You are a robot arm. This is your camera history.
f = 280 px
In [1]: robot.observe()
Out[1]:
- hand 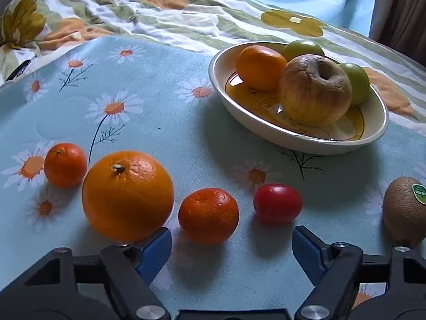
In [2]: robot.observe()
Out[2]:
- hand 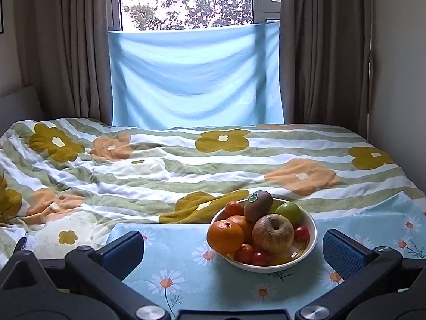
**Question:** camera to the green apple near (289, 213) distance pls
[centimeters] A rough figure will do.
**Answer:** 52

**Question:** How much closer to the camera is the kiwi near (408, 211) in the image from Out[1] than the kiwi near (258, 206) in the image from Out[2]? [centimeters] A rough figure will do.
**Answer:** 30

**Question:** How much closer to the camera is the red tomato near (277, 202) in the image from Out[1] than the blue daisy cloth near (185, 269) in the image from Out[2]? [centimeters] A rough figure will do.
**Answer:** 27

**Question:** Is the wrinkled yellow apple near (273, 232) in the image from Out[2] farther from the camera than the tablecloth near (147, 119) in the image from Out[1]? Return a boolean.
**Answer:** true

